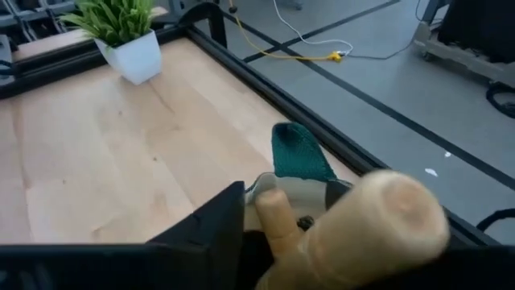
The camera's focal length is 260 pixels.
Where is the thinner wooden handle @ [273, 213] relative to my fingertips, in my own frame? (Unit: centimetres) 0.5 centimeters to the left; 0.8 centimeters down; 0.5 centimeters back
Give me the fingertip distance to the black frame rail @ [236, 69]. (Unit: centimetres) 33.4 centimeters
